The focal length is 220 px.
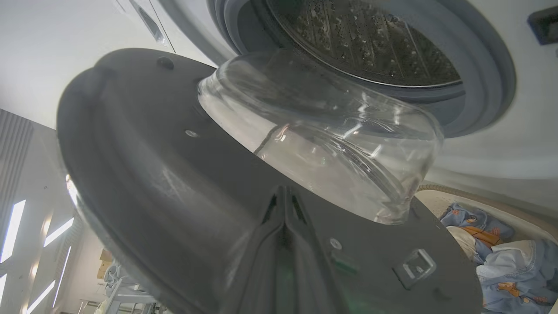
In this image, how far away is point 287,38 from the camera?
0.974 ft

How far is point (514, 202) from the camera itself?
0.342 meters

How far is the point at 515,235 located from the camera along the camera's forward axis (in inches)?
13.57

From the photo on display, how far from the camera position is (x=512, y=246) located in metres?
0.325

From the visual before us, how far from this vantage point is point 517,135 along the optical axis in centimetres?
23.8

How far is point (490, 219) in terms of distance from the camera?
0.388 m
